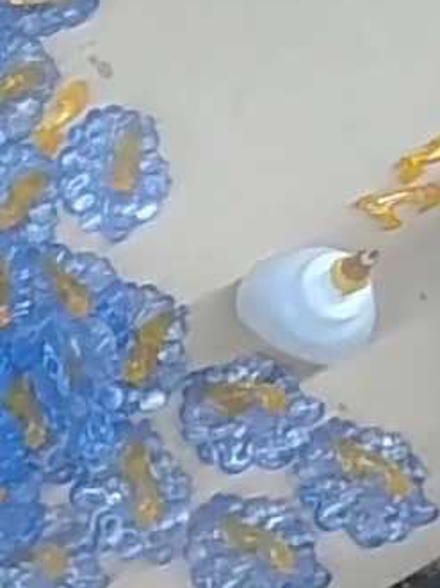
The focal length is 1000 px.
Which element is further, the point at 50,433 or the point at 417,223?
the point at 417,223

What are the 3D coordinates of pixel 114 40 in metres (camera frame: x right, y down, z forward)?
(-0.032, -0.078, 0.300)

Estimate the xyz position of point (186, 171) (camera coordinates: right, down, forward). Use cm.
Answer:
(-1.0, -3.6, 29.5)

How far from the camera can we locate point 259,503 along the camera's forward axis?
282mm

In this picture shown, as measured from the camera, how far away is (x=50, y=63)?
0.291 m

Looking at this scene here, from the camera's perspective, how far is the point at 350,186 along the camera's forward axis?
299mm

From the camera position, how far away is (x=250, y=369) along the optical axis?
0.286m

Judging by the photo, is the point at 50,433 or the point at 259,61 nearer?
the point at 50,433

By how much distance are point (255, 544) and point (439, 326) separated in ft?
0.272

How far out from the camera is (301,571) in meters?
0.281

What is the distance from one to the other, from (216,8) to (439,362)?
126 millimetres

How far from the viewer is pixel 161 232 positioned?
29.2 cm

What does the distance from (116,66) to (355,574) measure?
0.532 ft

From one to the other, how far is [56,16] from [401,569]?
0.188 m

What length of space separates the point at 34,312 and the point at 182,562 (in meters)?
0.079

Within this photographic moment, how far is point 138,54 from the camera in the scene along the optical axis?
0.985 feet

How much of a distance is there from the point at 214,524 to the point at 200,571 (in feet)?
0.044

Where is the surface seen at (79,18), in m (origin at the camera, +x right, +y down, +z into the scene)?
(-0.043, -0.083, 0.297)

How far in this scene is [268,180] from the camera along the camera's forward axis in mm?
297

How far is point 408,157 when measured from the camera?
11.77 inches
